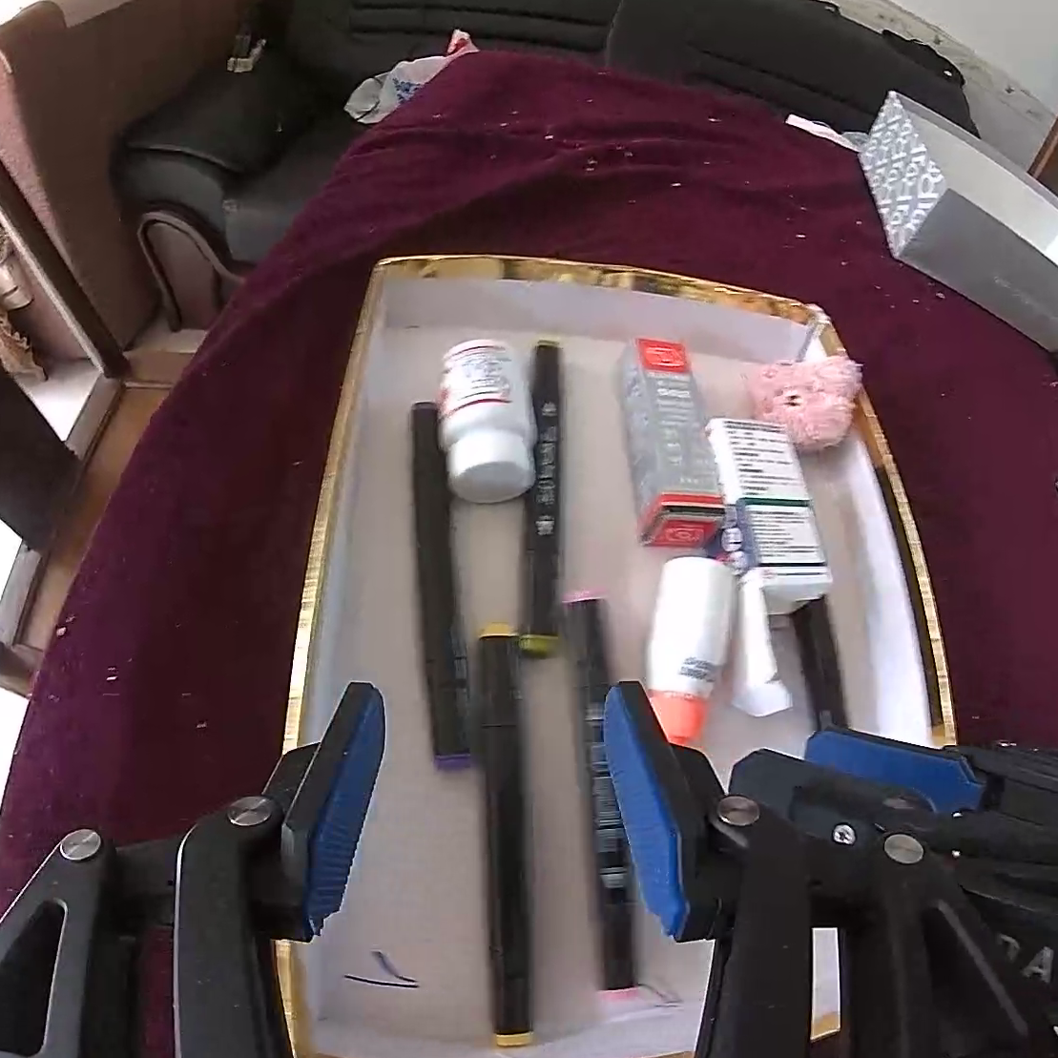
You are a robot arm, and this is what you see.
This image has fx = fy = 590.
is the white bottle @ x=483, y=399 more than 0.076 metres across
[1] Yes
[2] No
2
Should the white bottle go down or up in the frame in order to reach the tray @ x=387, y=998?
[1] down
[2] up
1
